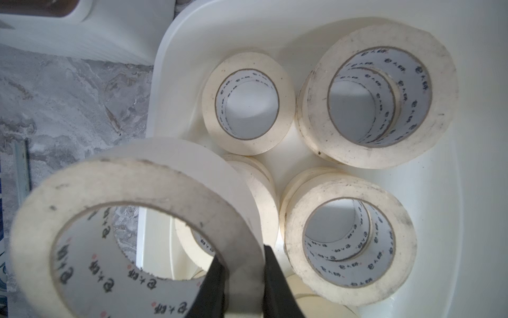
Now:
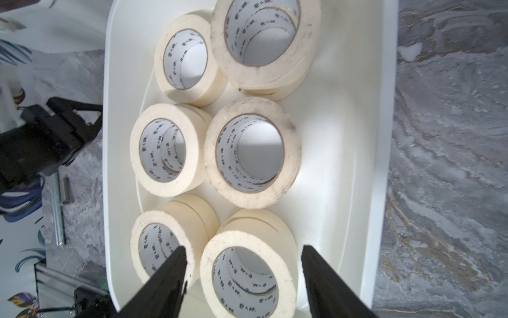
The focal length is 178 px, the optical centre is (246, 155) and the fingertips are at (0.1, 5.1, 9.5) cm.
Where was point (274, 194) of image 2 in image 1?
[378, 293]
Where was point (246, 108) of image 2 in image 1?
[350, 192]
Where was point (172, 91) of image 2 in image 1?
[223, 136]
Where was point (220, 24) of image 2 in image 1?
[323, 87]
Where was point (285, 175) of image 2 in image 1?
[395, 274]
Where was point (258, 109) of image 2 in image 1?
[366, 195]
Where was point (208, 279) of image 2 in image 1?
out of view
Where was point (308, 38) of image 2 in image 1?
[438, 129]
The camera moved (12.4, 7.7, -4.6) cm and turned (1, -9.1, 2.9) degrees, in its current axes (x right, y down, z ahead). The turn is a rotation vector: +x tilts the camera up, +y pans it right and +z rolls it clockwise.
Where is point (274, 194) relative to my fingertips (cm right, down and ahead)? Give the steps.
In image 1: (378, 293)
Lens distortion: small
With the camera's turn undone = (378, 293) rotated by (-1, 9.1, -2.9) degrees = (439, 311)
Disparity in x = 439 − 274 = 165 px
Pixels from centre = 439 − 246 = 193 px
Depth = (focal length × move right − pixels from centre × move ahead) / disparity = (178 × 12.4 − 193 × (-4.6)) / 165 = (2207.2 − (-887.8)) / 165 = 3095 / 165 = 18.8 cm
Right of the camera ≈ 3.0 cm
Down from the camera ≈ 3.8 cm
Offset = (right, down, depth) − fingertips = (3.0, 3.8, 18.8) − (0.1, 5.1, 9.5) = (2.9, -1.3, 9.3) cm
Between the fingers? no
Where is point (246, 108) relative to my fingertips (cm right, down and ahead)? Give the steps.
In image 1: (350, 192)
Lens distortion: small
With the camera's turn undone = (350, 192) rotated by (-1, 9.1, -2.9) degrees = (395, 193)
Disparity in x = 395 − 246 = 149 px
Pixels from centre = 395 − 246 = 149 px
Depth = (focal length × move right − pixels from centre × move ahead) / disparity = (178 × 12.4 − 149 × (-4.6)) / 149 = (2207.2 − (-685.4)) / 149 = 2892.6 / 149 = 19.4 cm
Right of the camera ≈ 0.0 cm
Down from the camera ≈ -4.8 cm
Offset = (right, down, depth) − fingertips = (0.0, -4.8, 19.4) − (0.1, 5.1, 9.5) = (-0.1, -9.9, 9.9) cm
Between the fingers? no
